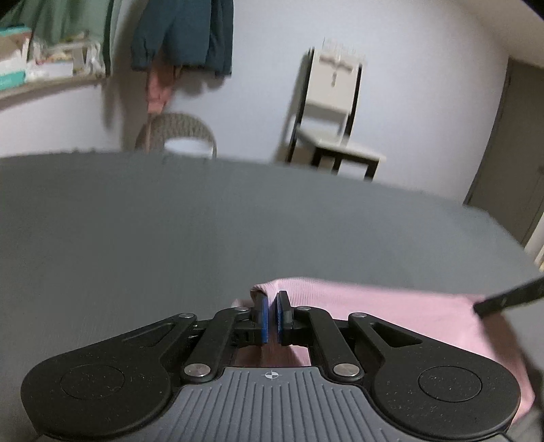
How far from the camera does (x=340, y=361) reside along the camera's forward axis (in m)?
0.07

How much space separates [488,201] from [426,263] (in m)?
2.44

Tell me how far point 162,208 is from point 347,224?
0.919 feet

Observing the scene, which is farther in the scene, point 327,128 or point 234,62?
point 327,128

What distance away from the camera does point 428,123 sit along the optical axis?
1593mm

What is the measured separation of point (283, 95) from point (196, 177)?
1.23m

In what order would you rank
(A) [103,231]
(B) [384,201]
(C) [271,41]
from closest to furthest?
1. (A) [103,231]
2. (B) [384,201]
3. (C) [271,41]

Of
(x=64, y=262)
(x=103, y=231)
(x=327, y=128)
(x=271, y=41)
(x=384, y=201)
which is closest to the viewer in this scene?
(x=64, y=262)

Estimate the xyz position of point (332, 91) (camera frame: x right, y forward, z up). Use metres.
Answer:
(0.353, 1.320, 0.882)

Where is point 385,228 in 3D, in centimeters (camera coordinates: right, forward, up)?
(19.8, 42.0, 2.0)

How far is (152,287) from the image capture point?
0.719 ft

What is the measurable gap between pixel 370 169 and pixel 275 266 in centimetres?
116.1

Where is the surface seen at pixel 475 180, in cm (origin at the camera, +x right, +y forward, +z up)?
(209.8, 199.4, 61.3)

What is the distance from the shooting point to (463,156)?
72.33 inches

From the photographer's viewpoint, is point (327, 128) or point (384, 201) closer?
point (384, 201)

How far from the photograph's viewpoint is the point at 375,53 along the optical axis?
1.24 m

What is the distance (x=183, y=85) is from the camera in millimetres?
1182

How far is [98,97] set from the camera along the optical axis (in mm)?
783

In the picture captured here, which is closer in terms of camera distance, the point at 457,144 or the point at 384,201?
the point at 384,201

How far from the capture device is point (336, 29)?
1.12m

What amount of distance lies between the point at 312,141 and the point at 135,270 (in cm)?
108.4

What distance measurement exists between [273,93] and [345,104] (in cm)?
44.6

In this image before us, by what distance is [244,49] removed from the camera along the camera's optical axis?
3.709ft
